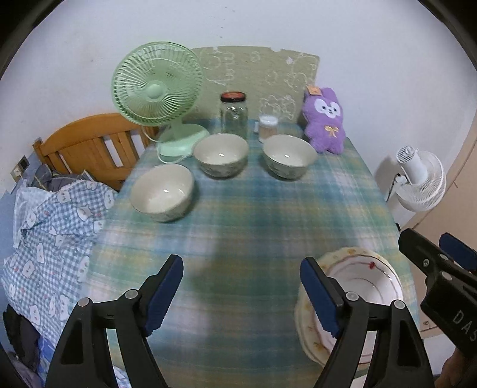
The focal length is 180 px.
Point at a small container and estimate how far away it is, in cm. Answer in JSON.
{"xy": [268, 127], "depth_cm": 47.4}
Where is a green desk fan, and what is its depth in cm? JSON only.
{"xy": [156, 89], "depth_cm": 28.7}
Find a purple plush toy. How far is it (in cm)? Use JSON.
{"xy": [324, 119], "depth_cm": 45.0}
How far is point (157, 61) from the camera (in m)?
0.250
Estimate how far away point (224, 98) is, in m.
0.420
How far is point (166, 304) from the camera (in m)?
0.077
